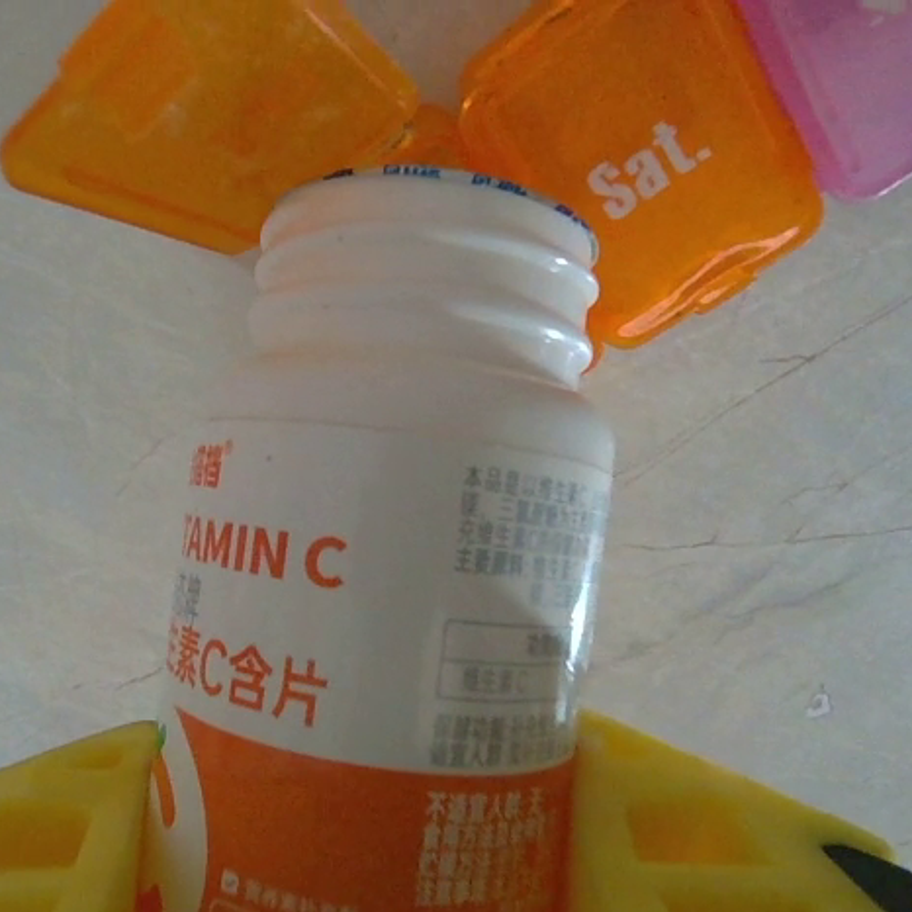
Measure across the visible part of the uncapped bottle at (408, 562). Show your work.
Physical size ≈ 4.2 cm
Edges: (182, 539), (595, 582)
Apparent size = √((595 - 182)² + (582 - 539)²) = 415 px
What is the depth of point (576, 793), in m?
0.08
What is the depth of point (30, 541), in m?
0.15
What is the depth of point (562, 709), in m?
0.07
